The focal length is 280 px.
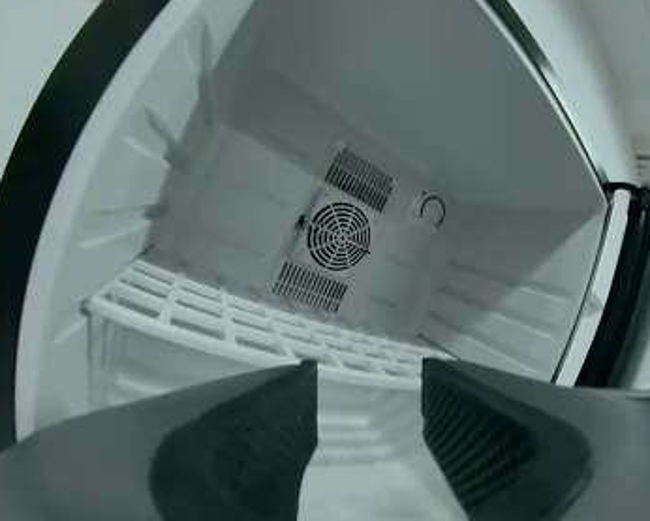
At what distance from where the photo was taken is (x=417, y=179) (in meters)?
0.360

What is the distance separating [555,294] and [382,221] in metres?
0.223

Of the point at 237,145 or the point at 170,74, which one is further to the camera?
the point at 237,145

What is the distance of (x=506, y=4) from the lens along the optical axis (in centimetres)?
10.9

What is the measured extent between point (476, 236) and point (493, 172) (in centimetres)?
11.3

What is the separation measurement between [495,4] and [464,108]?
3.77 inches

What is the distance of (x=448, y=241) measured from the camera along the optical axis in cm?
39.5

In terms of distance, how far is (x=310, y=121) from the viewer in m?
0.297

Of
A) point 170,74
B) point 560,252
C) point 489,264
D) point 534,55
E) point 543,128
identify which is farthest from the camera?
point 489,264

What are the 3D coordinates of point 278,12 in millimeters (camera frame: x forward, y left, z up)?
(168, 42, 185)

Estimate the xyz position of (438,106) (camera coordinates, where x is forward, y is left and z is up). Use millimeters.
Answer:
(213, -99, 136)

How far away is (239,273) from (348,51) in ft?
0.804

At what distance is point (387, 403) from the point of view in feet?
1.307

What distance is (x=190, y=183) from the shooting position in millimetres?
266

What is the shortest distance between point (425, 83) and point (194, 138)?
0.192 metres

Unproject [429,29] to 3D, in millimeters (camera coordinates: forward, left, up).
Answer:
(138, -64, 149)

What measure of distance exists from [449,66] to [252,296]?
10.79 inches

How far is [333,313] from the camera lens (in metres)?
0.363

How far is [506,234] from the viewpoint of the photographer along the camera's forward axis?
1.044ft

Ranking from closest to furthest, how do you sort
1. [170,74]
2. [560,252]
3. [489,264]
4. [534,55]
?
[170,74], [534,55], [560,252], [489,264]

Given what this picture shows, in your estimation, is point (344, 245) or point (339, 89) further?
point (344, 245)

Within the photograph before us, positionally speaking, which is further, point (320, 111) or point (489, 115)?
point (320, 111)

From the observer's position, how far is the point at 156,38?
71 mm
